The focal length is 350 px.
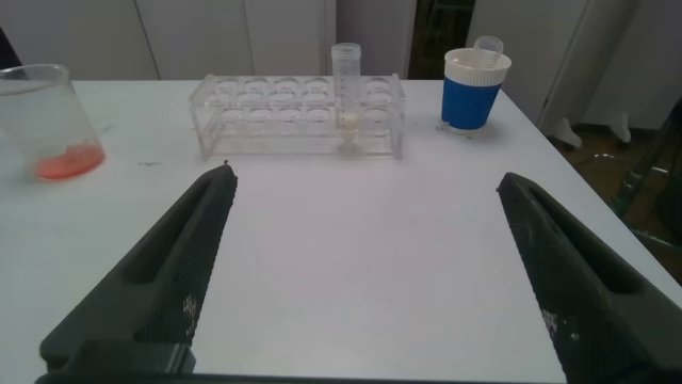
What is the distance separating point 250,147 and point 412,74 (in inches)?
91.76

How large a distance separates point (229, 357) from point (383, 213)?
18.2cm

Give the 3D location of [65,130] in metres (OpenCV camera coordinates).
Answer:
(-0.288, -0.069, 0.361)

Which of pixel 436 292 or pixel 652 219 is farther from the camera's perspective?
pixel 652 219

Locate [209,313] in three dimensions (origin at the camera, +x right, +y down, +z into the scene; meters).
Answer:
(-0.096, 0.087, 0.257)

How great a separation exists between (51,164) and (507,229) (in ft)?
1.560

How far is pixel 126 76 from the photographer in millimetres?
1340

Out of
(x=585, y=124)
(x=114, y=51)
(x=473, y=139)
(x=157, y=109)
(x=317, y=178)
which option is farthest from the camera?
(x=585, y=124)

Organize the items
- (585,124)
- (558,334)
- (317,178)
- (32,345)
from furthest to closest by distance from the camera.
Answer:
(585,124)
(317,178)
(32,345)
(558,334)

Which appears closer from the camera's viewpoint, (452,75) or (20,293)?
(20,293)

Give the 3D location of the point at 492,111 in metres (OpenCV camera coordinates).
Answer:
(0.228, -0.125, 0.508)

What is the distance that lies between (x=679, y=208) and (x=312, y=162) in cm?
147.4

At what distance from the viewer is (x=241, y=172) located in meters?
0.392

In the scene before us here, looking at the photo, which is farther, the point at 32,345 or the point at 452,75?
the point at 452,75

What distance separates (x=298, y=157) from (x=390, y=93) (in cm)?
13.1

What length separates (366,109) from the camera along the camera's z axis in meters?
0.393

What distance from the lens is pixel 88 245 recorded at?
0.307m

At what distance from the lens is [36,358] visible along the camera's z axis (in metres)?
0.229

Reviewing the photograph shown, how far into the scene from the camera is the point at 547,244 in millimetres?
94

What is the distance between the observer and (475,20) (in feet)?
4.600

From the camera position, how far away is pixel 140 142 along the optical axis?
1.460 ft

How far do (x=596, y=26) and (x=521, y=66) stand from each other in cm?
29.8

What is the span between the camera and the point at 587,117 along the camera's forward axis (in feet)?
5.974
